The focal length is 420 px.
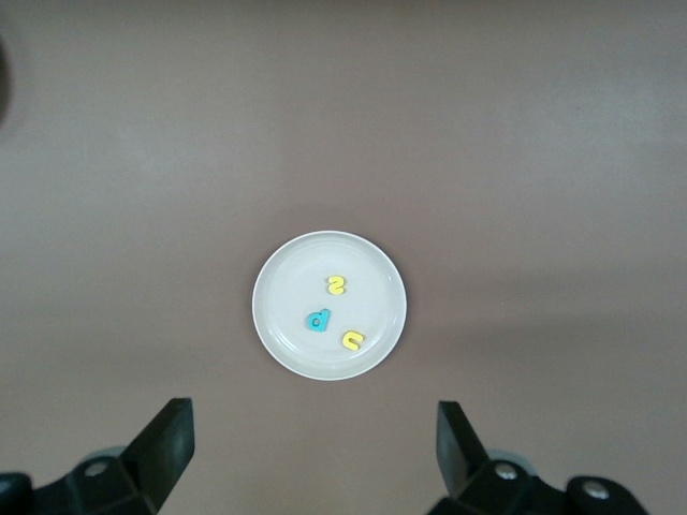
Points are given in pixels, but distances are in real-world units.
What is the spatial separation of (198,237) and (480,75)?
414 mm

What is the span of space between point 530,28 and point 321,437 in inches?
23.60

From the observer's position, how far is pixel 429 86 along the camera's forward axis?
1.691 feet

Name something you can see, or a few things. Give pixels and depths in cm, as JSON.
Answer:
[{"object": "beige plate", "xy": [286, 343], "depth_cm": 55.5}]

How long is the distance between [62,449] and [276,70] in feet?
1.990

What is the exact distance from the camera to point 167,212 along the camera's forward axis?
54.2cm

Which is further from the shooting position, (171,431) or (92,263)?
(92,263)

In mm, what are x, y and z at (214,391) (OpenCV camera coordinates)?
(-184, 184, 576)

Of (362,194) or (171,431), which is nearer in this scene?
(171,431)

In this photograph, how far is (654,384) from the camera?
1.842ft

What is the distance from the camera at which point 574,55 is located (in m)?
0.508

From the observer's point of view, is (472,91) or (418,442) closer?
(472,91)

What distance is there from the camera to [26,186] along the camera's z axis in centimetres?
54.0

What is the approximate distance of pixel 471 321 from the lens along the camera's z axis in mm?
555

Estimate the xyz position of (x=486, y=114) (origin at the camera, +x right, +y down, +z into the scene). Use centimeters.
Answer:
(17.6, -18.2, 51.9)

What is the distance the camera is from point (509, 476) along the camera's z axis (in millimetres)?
101

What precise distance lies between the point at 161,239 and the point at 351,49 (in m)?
0.344

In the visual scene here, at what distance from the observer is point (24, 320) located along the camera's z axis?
0.566 metres
